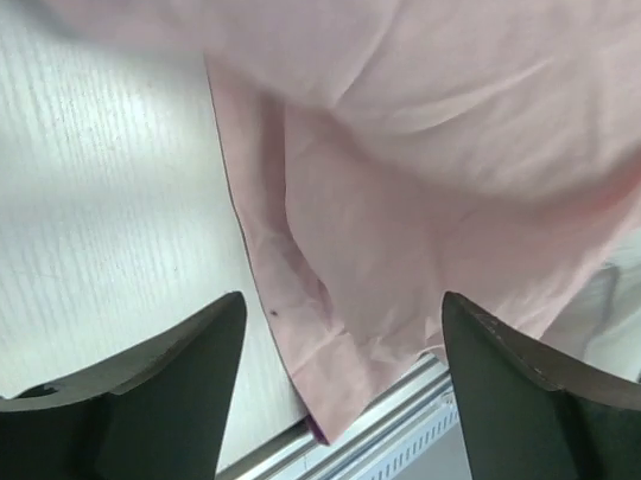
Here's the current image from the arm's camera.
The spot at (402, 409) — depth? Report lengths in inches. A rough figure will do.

17 inches

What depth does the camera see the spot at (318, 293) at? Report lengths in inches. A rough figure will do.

12 inches

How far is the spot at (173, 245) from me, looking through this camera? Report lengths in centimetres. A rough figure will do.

26 centimetres

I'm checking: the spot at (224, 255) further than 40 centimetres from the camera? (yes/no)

no

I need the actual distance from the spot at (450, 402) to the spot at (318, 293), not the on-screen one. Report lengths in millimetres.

268 millimetres

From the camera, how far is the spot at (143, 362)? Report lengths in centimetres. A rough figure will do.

9 centimetres

